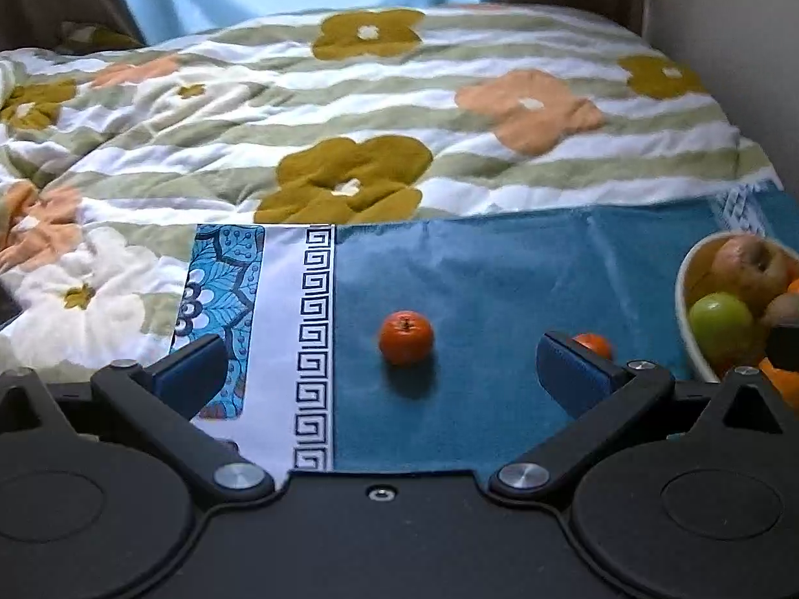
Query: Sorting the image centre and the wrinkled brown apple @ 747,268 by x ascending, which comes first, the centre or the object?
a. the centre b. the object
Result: a
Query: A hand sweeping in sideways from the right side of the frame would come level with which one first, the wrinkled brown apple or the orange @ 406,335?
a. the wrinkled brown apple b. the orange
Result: a
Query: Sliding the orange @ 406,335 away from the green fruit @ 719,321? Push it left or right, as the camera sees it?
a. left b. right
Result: a
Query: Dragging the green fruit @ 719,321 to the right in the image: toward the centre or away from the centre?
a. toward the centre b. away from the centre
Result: b
